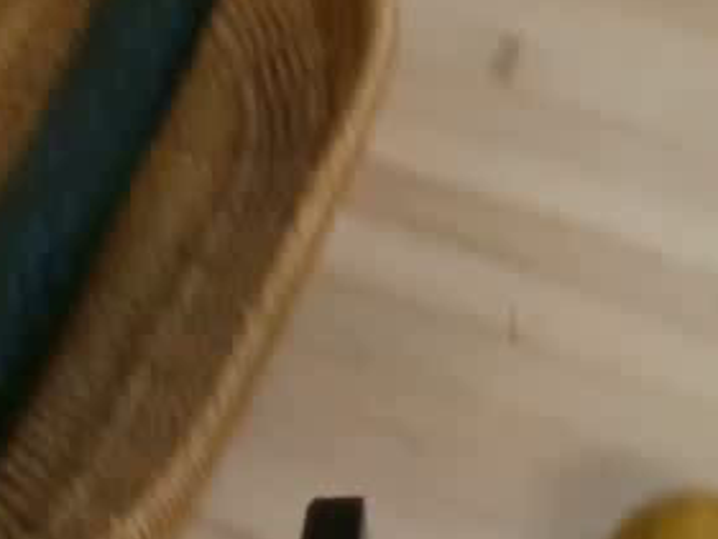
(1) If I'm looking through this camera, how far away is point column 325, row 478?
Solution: About 18.3 inches from the camera.
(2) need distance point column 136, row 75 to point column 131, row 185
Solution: Around 1.3 inches, point to point.
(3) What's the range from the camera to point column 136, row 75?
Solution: Depth: 18.2 inches.
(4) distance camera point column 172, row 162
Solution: That's 20.3 inches.
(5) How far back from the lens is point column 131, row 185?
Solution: Close to 18.3 inches.
